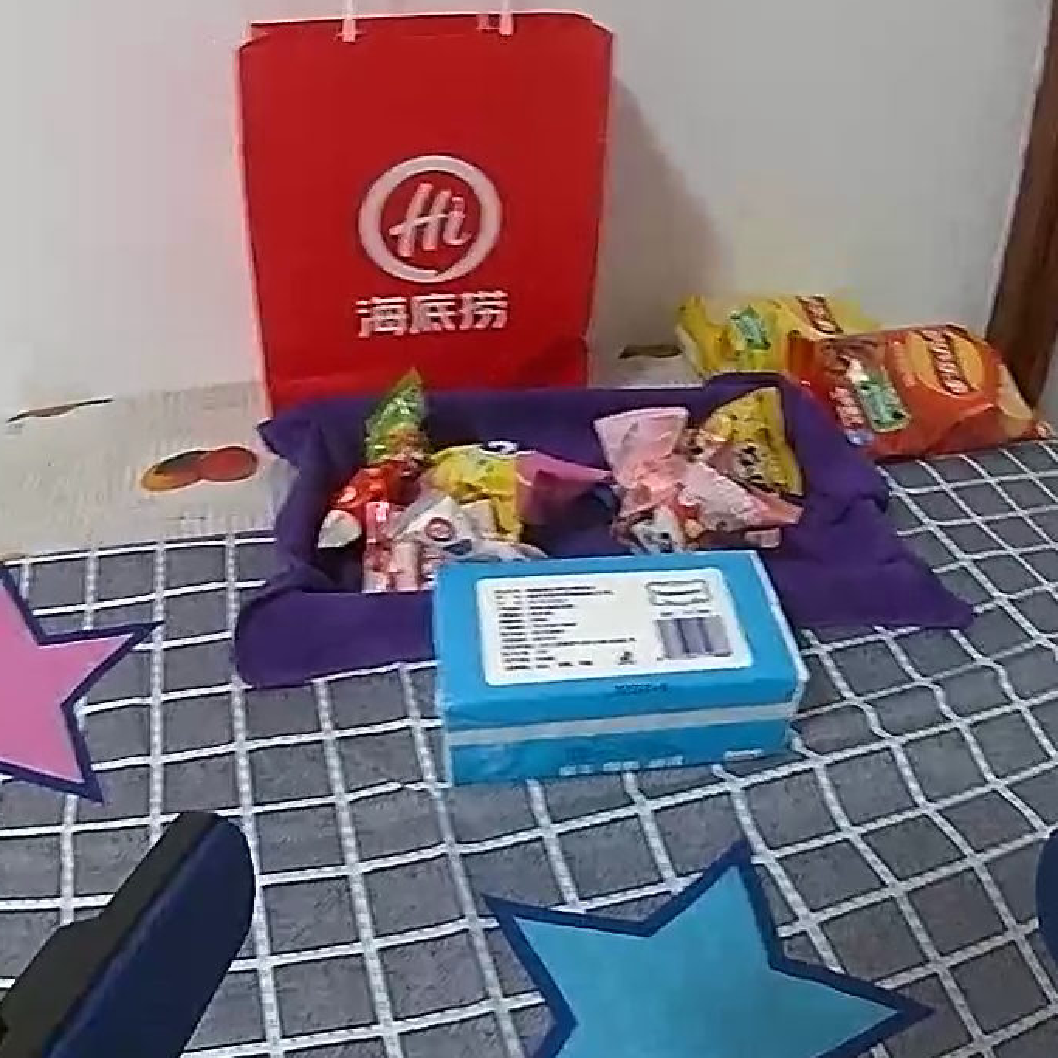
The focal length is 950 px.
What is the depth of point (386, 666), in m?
0.460
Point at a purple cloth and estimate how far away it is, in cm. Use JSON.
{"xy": [846, 569], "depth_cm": 50.1}
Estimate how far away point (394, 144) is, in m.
0.510
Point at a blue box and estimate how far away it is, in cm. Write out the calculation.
Position in the image: (570, 666)
Opposite edges: (440, 675), (796, 647)
Span in the image = sqrt((796 - 440)^2 + (675 - 647)^2) = 357 px
Real span ≈ 15.6 cm
Depth = focal length * real span / span in the image = 950 * 15.6 / 357 = 41.5 cm
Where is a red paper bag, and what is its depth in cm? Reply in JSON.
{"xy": [415, 157], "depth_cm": 51.9}
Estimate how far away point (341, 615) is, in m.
0.446
